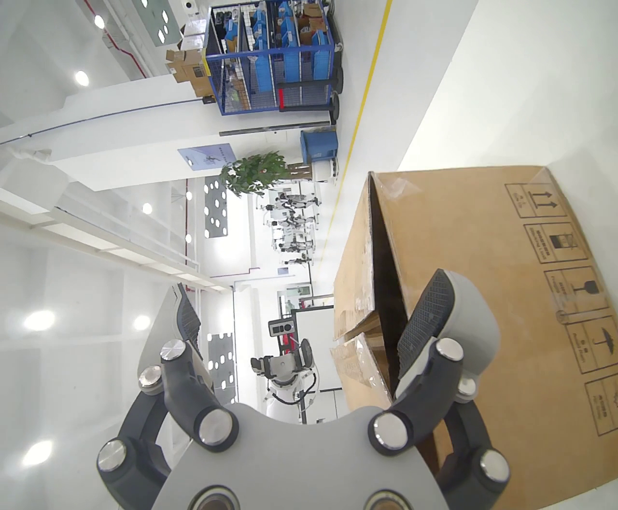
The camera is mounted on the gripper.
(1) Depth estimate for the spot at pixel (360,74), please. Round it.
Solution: 2.4 m
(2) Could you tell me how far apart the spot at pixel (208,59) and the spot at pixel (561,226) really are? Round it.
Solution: 3.6 m
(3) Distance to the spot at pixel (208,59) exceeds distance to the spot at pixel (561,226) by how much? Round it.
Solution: 2.4 m
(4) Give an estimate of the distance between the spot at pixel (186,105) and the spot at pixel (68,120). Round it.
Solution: 2.0 m
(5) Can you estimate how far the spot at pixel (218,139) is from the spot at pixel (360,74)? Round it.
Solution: 2.0 m
